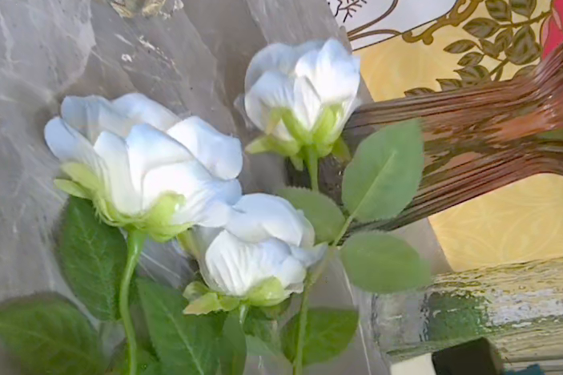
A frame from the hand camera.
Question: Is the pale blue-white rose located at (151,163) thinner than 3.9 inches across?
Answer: Yes

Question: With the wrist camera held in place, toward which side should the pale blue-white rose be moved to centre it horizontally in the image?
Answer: right

